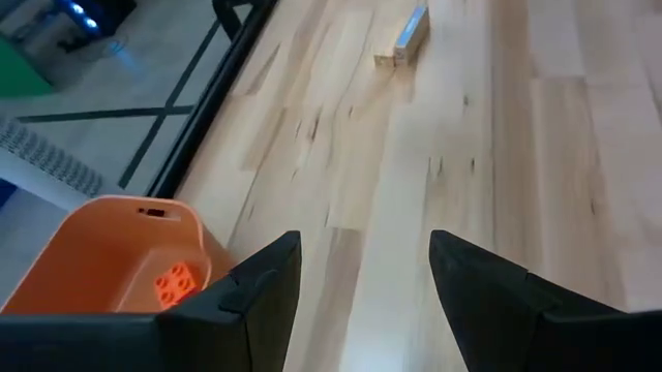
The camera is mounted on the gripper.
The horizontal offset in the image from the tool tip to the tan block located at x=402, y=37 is 66 mm right.
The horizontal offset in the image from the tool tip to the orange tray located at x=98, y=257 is 224 mm left.
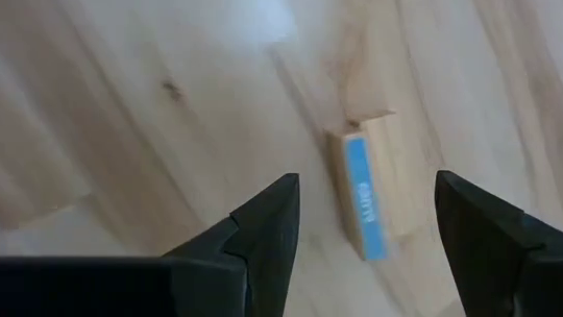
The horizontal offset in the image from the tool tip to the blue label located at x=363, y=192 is 7 mm right.
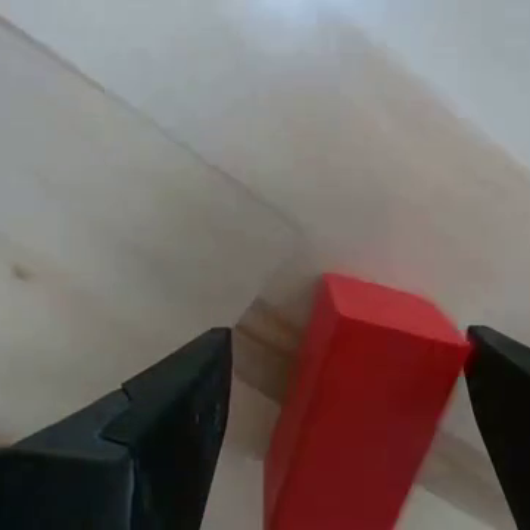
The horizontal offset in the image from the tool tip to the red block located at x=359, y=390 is 1 mm right.
